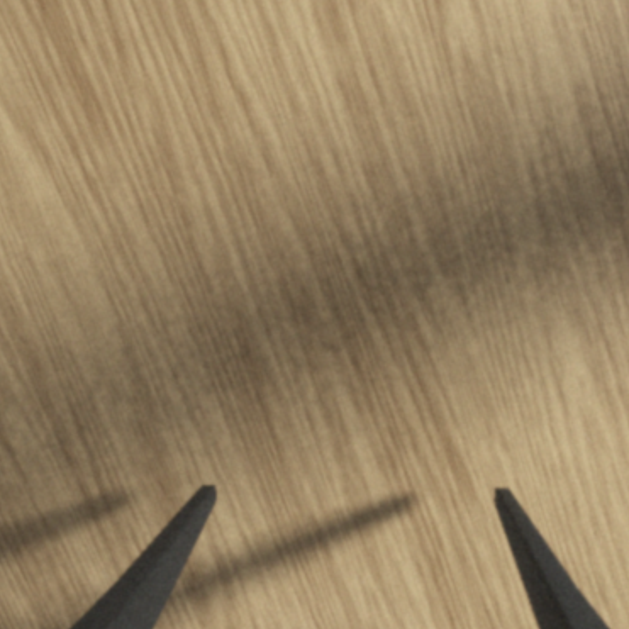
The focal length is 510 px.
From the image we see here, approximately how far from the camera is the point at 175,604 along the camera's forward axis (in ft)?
0.560

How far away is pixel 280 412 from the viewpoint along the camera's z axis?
0.502ft

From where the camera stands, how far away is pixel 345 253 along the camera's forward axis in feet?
0.466

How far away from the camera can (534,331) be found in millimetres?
135

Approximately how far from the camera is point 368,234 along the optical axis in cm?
14.0

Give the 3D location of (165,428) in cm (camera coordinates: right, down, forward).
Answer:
(-4.5, 3.5, 16.1)

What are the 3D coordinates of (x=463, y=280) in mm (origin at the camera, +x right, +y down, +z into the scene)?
(41, -9, 137)

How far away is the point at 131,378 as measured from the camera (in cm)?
16.1

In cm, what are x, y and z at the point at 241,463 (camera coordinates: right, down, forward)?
(-2.2, 4.5, 15.8)

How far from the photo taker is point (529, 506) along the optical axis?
14.2 centimetres

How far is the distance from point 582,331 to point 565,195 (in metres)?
0.037

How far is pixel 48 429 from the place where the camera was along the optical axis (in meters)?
0.169

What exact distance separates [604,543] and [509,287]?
0.081 m

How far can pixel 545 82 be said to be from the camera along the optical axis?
12.5cm
